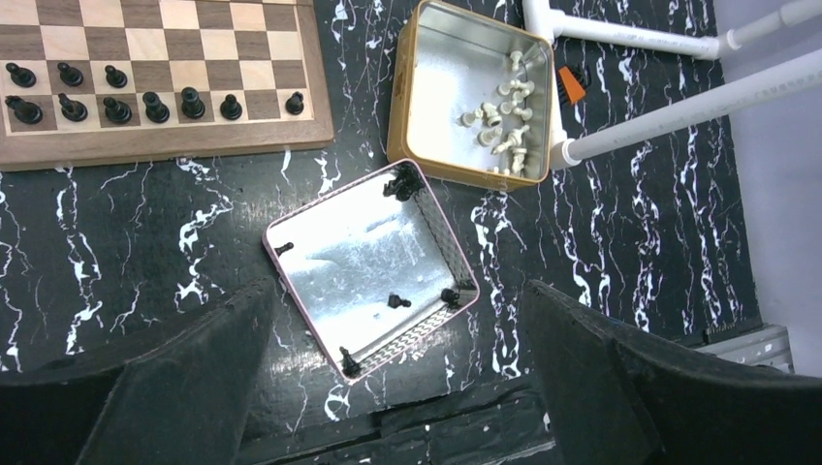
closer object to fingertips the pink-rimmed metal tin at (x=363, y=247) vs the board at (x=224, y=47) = the pink-rimmed metal tin
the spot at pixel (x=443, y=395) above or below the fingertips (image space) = below
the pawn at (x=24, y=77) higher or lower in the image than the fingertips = higher
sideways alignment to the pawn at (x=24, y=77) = left: 30.3cm
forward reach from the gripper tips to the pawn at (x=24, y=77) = 22.9cm
